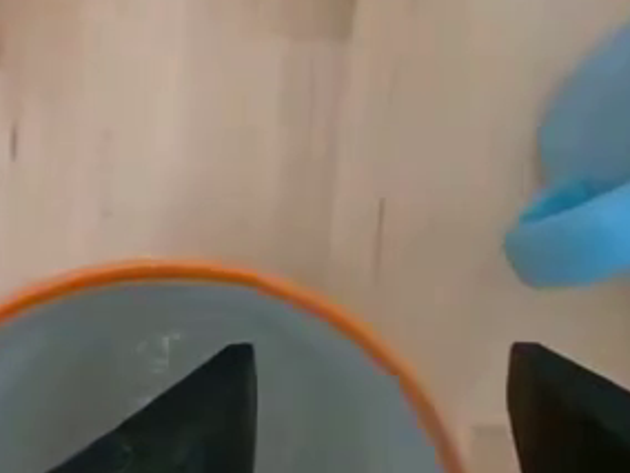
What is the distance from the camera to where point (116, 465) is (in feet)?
0.22

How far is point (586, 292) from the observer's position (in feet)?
0.70

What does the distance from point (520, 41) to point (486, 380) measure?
0.10m

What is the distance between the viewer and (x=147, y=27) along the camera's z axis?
0.649 feet

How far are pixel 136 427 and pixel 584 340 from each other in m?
0.17

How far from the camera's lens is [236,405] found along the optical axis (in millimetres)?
86

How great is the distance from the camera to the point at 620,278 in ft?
0.71

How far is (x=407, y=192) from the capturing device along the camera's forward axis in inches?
8.14

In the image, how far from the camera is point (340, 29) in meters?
0.20

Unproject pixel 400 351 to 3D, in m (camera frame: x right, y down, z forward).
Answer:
(0.025, 0.033, 0.206)

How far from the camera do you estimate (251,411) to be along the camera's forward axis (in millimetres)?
94

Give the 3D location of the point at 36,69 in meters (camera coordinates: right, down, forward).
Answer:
(-0.074, -0.044, 0.194)

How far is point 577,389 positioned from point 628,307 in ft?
0.47

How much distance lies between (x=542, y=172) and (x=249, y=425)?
14.7 cm

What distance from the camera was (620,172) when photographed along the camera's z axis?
0.16m

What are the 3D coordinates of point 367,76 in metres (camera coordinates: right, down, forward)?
(0.015, -0.045, 0.206)

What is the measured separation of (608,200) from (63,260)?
13.7 cm

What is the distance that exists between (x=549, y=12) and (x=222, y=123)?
0.10m
